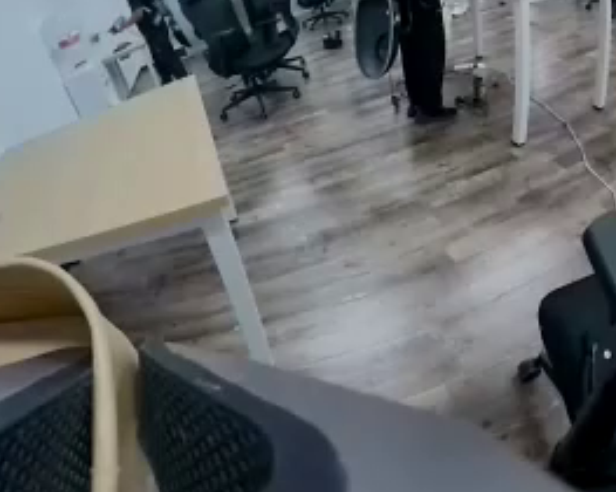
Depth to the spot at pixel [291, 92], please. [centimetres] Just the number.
282.2
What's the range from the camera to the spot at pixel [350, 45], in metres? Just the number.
3.502
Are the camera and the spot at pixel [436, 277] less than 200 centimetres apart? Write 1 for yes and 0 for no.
1
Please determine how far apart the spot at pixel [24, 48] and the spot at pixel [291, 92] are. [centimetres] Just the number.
209.3
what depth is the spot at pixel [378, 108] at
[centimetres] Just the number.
232.4
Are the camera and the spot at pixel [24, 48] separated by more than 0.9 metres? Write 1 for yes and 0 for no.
1
